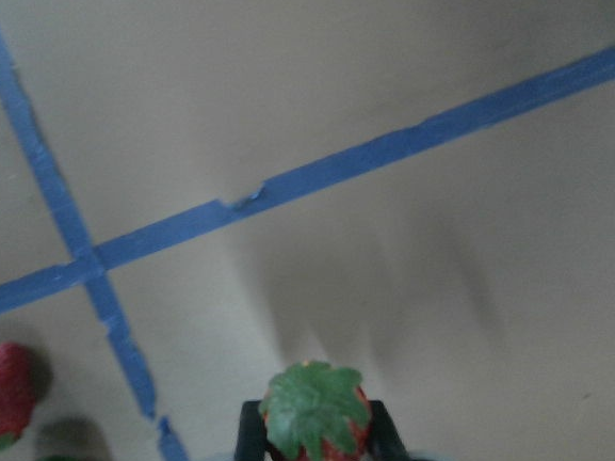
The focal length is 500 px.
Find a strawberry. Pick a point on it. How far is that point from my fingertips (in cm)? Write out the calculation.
Where the fingertips would meet: at (313, 432), depth ≈ 16.0 cm
Strawberry: at (314, 409), depth ≈ 12.3 cm
Forward = object depth − fingertip depth = 12.3 − 16.0 = -3.7 cm
Right of the fingertips ≈ -0.2 cm
Down from the fingertips ≈ -1.9 cm
Total distance = √(forward² + right² + down²) = √((-3.7)² + (-0.2)² + (-1.9)²) = 4.2 cm
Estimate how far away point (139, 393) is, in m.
0.186
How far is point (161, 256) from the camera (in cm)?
17.8
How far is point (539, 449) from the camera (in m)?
0.181
